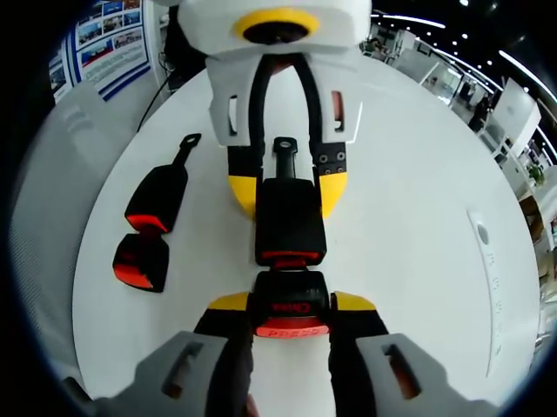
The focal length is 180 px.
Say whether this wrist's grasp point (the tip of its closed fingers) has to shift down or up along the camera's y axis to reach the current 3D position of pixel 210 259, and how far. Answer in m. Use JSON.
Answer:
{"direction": "up", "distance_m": 0.023}

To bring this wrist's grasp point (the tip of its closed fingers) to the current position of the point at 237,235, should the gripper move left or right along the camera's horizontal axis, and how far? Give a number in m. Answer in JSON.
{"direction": "left", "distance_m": 0.045}

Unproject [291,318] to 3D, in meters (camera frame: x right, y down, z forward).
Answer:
(0.004, 0.063, 0.097)

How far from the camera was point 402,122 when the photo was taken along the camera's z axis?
0.972 ft

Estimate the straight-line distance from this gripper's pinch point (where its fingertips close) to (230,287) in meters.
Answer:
0.047

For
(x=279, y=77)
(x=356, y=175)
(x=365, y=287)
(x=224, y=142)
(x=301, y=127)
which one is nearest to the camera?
(x=224, y=142)

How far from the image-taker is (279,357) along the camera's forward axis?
4.03 inches

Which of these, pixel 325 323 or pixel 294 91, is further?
pixel 294 91

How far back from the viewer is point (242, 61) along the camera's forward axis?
7.5 centimetres

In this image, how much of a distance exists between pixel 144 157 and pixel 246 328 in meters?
0.267

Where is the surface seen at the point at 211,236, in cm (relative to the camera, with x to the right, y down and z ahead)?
(-6.4, 2.1, 15.0)

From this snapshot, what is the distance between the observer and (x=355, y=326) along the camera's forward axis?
70 millimetres

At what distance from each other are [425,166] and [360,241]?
0.639 ft

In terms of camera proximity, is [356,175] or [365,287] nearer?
[365,287]

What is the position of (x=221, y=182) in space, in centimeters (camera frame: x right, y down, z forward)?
(-6.6, -3.2, 18.2)

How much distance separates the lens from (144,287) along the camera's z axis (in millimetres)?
109

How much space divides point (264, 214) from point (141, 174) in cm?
19.2

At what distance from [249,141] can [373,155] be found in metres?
0.182

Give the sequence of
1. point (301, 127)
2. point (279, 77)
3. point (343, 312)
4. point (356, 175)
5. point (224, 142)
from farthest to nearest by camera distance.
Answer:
point (279, 77)
point (301, 127)
point (356, 175)
point (224, 142)
point (343, 312)

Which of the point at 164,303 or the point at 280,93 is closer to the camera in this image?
the point at 164,303

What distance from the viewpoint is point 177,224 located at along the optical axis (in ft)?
0.504

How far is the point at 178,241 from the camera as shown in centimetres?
14.5

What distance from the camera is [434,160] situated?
23.7 cm

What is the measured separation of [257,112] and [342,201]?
116mm

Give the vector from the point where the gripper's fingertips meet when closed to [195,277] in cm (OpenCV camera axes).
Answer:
(-7.7, -0.9, 0.5)

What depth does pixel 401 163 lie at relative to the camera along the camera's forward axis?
217 mm

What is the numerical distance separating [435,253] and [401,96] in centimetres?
53.5
